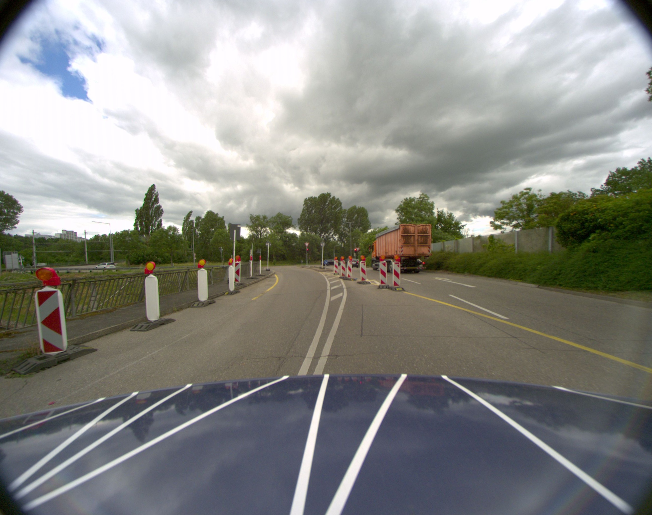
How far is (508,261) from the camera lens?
11.3 metres

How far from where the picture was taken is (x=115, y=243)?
52298mm

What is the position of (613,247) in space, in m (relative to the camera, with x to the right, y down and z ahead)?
(9.33, -0.40, 7.46)

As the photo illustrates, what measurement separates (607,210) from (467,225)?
41.2 meters

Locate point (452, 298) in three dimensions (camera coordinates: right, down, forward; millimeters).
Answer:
(4744, 1455, 8702)

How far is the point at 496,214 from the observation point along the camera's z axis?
1400 cm

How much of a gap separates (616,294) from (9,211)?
12557 cm

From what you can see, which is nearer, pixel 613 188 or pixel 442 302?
pixel 442 302

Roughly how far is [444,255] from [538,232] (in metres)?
7.79

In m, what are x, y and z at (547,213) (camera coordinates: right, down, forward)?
(10.67, -2.27, 11.11)

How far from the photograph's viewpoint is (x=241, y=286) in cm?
1213

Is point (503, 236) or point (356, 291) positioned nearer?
point (356, 291)

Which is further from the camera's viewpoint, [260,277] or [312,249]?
[312,249]

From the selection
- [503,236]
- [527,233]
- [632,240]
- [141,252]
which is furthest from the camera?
[141,252]

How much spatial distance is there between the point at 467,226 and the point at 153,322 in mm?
52615

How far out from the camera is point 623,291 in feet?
22.0

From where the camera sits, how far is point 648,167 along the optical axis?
25451 mm

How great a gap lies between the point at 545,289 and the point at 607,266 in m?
1.91

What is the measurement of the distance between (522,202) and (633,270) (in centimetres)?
736

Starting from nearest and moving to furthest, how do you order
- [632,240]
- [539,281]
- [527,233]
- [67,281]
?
[632,240]
[539,281]
[527,233]
[67,281]

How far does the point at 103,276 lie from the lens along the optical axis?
104ft

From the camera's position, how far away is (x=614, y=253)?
7413mm

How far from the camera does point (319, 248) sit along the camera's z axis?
75.9 meters
